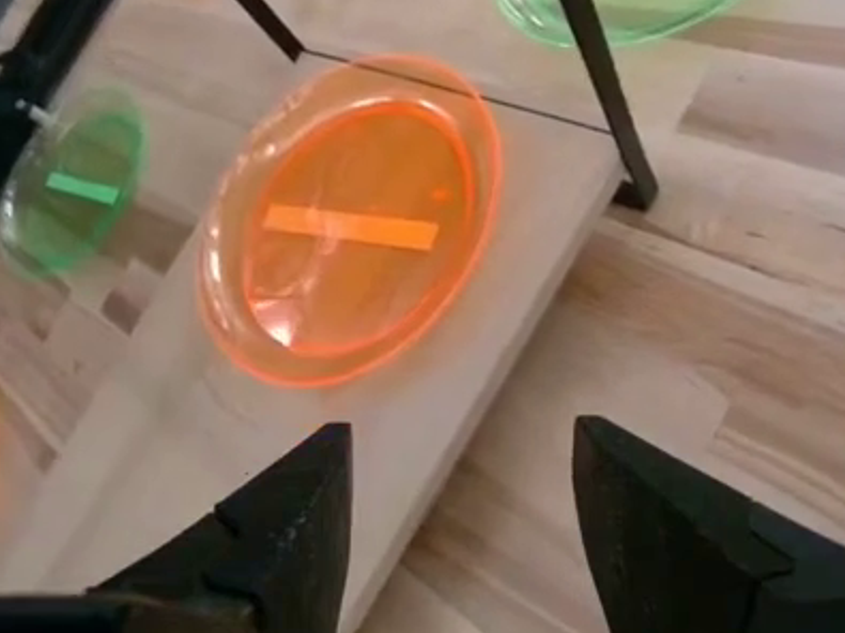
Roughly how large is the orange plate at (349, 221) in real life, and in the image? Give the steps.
Real size ≈ 16.4 cm
Edges: (255, 375), (445, 68)
Size in pixels = √((445 - 255)² + (375 - 68)²) = 361 px
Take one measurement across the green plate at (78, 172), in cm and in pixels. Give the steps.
Real size ≈ 15.6 cm
Edges: (20, 267), (129, 98)
Size in pixels = √((129 - 20)² + (267 - 98)²) = 201 px
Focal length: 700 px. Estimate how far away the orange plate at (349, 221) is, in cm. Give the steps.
Distance = focal length × real size / size in pixels = 700 × 16.4 / 361 = 31.8 cm
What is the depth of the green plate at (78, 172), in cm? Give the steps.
Distance = focal length × real size / size in pixels = 700 × 15.6 / 201 = 54.3 cm
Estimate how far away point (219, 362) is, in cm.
33.2
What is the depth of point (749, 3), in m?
0.308
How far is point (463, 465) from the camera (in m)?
0.305
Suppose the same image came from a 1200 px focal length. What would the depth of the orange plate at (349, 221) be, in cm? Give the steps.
Distance = focal length × real size / size in pixels = 1200 × 16.4 / 361 = 54.5 cm
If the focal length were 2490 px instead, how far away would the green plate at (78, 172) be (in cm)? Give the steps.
Distance = focal length × real size / size in pixels = 2490 × 15.6 / 201 = 193.3 cm
